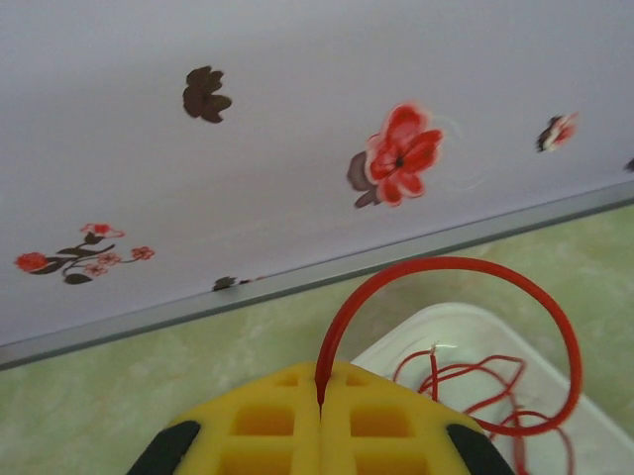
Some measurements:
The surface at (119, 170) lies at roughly 294 millimeters from the camera.
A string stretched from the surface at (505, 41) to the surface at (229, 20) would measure 194 millimeters.
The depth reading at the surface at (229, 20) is 228 millimeters.
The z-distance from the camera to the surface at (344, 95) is 284 millimeters.
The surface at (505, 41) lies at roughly 277 millimeters from the camera.
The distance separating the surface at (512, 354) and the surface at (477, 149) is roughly 183 millimeters.
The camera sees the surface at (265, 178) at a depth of 332 millimeters.
